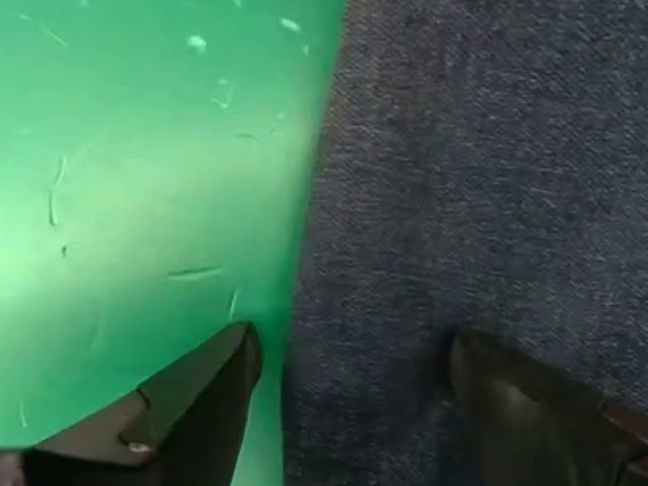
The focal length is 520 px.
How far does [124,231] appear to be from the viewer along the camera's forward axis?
0.10 metres

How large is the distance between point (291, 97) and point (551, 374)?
68 millimetres

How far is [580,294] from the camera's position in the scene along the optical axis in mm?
107

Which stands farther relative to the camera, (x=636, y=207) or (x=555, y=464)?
(x=636, y=207)

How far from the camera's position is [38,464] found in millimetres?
35

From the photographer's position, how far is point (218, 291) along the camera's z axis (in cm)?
10.3

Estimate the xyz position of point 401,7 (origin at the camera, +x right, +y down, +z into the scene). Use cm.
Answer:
(1.4, -4.4, 9.9)

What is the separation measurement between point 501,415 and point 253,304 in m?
0.05

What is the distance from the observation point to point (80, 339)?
0.323 ft

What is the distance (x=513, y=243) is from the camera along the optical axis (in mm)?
105

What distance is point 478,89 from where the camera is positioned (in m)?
0.10

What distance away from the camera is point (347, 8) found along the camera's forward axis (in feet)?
0.33

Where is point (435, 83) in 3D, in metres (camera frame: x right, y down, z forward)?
(0.021, -0.030, 0.101)

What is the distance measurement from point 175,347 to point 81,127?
1.83 inches

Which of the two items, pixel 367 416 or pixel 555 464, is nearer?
pixel 555 464

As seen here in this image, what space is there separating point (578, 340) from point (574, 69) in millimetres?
54

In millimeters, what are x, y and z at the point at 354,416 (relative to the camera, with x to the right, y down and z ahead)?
(6, 36, 107)

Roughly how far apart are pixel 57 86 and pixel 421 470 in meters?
0.11

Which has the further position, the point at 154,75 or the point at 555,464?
the point at 154,75

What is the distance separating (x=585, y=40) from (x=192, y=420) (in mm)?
98

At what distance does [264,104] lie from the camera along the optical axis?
101mm
